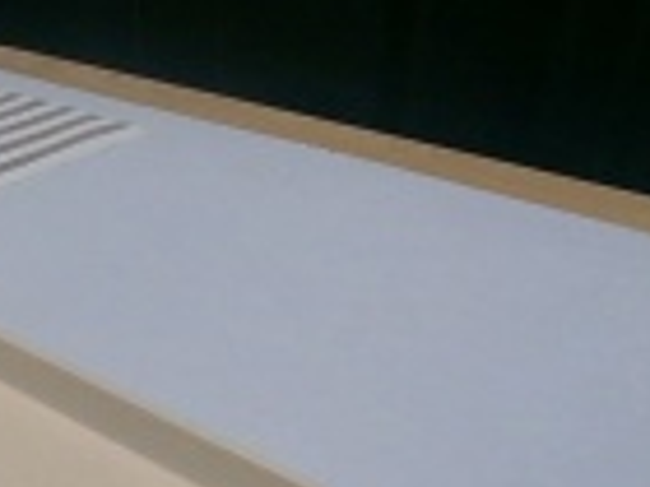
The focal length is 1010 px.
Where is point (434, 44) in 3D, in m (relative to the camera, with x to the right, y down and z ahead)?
(0.142, -0.271, 1.466)

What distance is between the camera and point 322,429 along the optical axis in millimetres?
314

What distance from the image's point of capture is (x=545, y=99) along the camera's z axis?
1520 mm

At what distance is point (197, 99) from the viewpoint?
2.082ft

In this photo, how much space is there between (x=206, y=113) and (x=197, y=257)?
20.8 cm

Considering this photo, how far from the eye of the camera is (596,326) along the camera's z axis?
389 millimetres

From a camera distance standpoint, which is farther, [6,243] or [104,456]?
[6,243]

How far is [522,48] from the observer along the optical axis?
1484 mm

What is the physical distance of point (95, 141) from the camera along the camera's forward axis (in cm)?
54.1

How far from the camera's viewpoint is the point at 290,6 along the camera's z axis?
4.660ft

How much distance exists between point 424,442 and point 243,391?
0.060 m

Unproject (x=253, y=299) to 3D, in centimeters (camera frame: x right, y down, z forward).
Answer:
(-2.8, 2.2, 38.8)

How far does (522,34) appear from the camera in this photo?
4.844 ft

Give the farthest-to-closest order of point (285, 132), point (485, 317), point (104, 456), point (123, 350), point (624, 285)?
point (285, 132), point (624, 285), point (485, 317), point (123, 350), point (104, 456)

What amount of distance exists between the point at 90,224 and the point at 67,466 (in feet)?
0.592

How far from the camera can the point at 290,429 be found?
312 mm

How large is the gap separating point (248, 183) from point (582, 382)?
0.205 metres

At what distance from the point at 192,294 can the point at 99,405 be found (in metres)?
0.102

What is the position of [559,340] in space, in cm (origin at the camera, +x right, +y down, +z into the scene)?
(8.2, 3.6, 37.7)

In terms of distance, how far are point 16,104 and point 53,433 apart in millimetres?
351

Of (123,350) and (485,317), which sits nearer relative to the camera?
(123,350)

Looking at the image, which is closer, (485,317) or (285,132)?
(485,317)

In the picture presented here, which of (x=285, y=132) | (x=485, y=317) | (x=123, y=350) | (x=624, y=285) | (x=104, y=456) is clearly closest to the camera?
(x=104, y=456)
